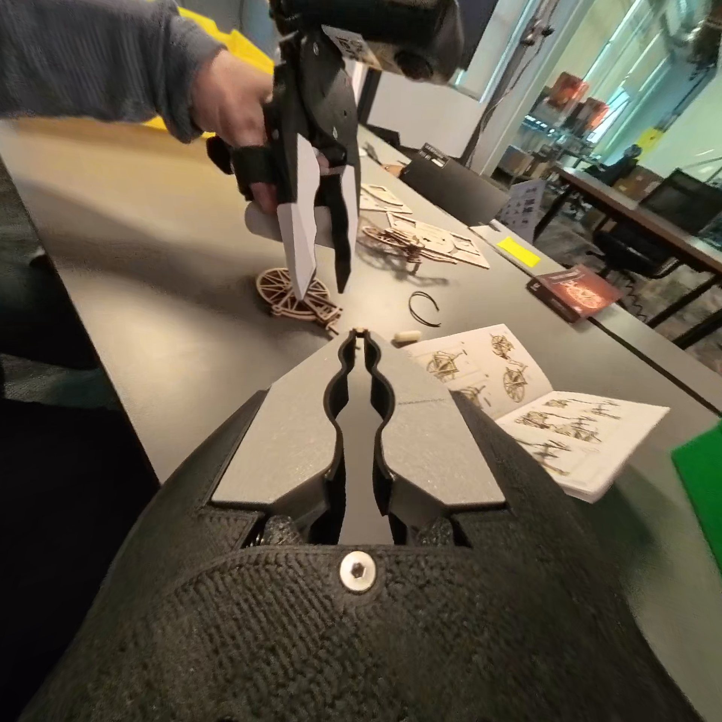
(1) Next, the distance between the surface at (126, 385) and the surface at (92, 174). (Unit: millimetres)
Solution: approximately 256 millimetres
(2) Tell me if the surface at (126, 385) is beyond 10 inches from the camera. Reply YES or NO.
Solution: NO
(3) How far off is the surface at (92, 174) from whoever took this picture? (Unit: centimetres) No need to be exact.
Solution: approximately 29 centimetres
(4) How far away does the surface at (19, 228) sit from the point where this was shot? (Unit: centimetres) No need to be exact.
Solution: approximately 112 centimetres
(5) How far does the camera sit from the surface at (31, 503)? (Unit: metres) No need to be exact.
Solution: approximately 0.20 metres
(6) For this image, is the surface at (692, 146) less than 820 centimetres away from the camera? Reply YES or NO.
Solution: YES
